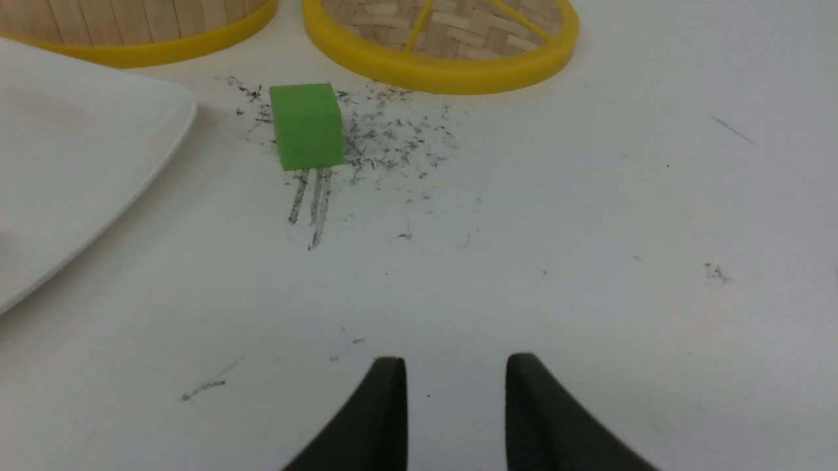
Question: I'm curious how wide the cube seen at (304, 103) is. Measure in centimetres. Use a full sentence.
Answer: The breadth of the cube seen at (304, 103) is about 4 centimetres.

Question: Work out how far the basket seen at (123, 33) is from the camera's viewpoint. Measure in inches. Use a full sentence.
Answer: The distance between the lens and the basket seen at (123, 33) is 15 inches.

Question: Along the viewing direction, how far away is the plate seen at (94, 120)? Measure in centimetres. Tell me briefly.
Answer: The depth of the plate seen at (94, 120) is 34 centimetres.

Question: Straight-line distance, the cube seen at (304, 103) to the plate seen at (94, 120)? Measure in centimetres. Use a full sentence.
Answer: Taking depth into account, the cube seen at (304, 103) and the plate seen at (94, 120) are 13 centimetres apart.

